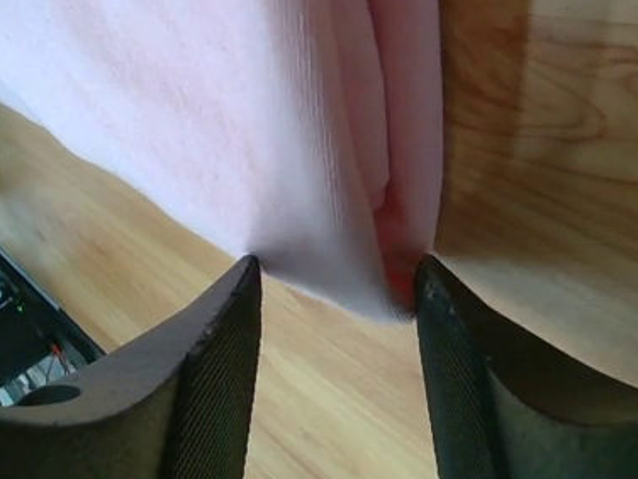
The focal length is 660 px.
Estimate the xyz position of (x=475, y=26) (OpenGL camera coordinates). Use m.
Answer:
(0.027, 0.036, -0.109)

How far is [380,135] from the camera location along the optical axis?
0.389 feet

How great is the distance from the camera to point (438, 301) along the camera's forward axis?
0.386 ft

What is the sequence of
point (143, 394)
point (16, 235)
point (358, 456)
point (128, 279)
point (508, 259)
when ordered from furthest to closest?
point (16, 235)
point (128, 279)
point (358, 456)
point (508, 259)
point (143, 394)

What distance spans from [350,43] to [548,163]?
0.041m

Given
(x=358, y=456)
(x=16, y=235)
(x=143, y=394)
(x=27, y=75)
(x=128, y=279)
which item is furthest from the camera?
(x=16, y=235)

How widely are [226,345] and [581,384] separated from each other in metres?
0.050

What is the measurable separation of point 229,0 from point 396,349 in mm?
117

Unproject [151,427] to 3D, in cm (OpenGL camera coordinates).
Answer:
(-1.6, -1.7, -6.4)

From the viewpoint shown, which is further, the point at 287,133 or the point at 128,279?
the point at 128,279

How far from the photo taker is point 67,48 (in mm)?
165

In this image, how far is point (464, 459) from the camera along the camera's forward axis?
9.1 centimetres

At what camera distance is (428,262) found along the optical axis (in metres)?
0.138

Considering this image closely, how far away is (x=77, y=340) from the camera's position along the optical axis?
0.585 metres

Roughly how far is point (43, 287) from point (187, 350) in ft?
1.811

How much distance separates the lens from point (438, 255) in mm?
153

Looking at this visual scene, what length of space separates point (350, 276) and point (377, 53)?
4.6 cm

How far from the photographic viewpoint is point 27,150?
0.371 metres

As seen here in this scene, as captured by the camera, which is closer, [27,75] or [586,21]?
[586,21]

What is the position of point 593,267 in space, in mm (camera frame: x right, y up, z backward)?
(51, -5, -121)

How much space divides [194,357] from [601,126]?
0.235 feet

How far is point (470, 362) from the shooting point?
0.303 feet

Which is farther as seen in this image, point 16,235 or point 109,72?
point 16,235
